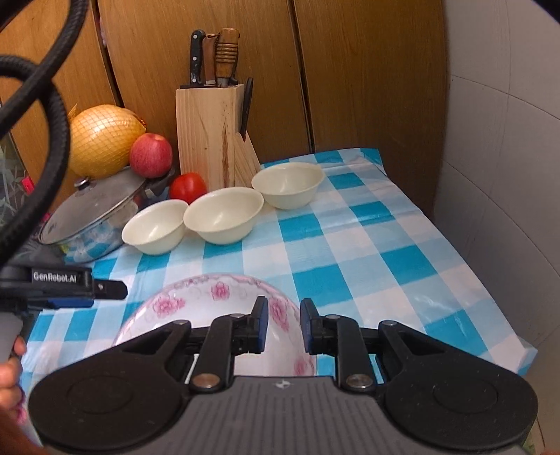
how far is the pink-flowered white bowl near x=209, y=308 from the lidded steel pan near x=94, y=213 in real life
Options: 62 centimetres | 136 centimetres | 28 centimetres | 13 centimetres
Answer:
28 centimetres
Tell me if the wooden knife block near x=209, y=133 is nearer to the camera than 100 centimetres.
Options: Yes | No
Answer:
Yes
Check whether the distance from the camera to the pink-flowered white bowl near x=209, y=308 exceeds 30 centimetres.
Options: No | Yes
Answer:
No
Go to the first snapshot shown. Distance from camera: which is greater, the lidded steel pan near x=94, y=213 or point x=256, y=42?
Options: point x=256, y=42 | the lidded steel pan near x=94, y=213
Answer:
point x=256, y=42
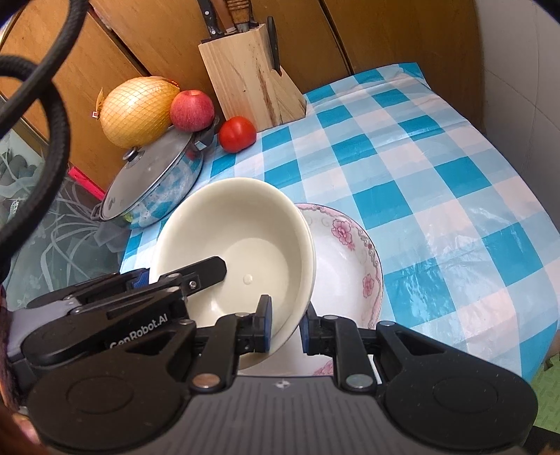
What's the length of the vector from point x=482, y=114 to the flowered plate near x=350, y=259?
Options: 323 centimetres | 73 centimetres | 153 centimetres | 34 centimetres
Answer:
73 centimetres
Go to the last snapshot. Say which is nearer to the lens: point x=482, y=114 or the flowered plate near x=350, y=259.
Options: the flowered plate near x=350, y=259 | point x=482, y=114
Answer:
the flowered plate near x=350, y=259
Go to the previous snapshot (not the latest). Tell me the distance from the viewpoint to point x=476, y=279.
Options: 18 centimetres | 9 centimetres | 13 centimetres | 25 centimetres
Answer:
25 centimetres
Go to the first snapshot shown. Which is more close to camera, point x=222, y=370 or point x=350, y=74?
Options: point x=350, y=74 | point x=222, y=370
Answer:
point x=222, y=370
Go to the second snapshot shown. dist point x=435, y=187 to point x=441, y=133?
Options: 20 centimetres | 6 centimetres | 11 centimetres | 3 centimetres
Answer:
11 centimetres
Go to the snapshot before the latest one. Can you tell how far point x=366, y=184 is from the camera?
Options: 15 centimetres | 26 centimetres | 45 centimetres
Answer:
45 centimetres
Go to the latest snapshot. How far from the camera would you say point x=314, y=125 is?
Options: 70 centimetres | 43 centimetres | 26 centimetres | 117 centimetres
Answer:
43 centimetres
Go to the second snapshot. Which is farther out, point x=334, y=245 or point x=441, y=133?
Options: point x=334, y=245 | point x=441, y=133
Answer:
point x=441, y=133
